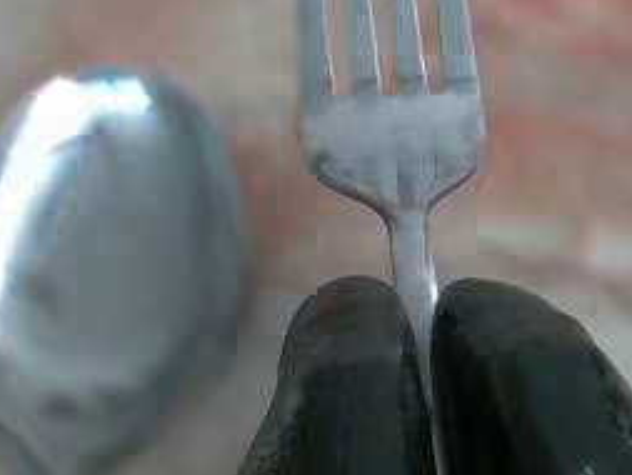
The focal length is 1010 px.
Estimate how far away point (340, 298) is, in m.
0.10
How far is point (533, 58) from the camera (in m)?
0.18
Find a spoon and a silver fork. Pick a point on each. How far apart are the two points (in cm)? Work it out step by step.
Spoon: at (98, 278), depth ≈ 13.4 cm
Silver fork: at (398, 148), depth ≈ 13.3 cm
Difference across the image ≈ 4.3 cm
Depth difference = 13.4 − 13.3 = 0.1 cm
Straight-line distance = √(difference across the image² + depth difference²) = √(4.3² + 0.1²) = 4.3 cm
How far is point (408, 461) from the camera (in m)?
0.07
